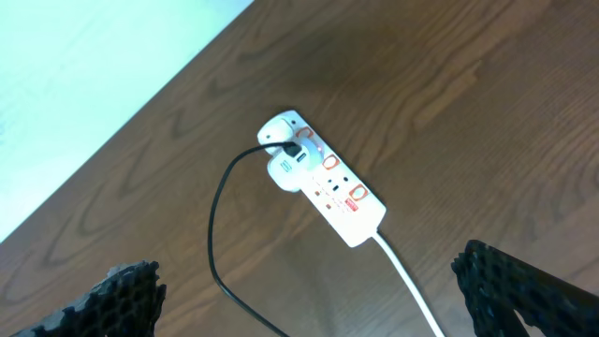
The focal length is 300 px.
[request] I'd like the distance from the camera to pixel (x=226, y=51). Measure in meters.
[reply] 0.519
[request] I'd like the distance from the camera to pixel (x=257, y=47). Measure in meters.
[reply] 0.502
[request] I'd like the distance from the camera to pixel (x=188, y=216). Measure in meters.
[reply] 0.472
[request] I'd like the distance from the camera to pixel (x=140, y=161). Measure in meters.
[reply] 0.521
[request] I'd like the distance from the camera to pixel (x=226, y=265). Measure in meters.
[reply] 0.438
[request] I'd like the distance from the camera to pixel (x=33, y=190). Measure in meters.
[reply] 0.534
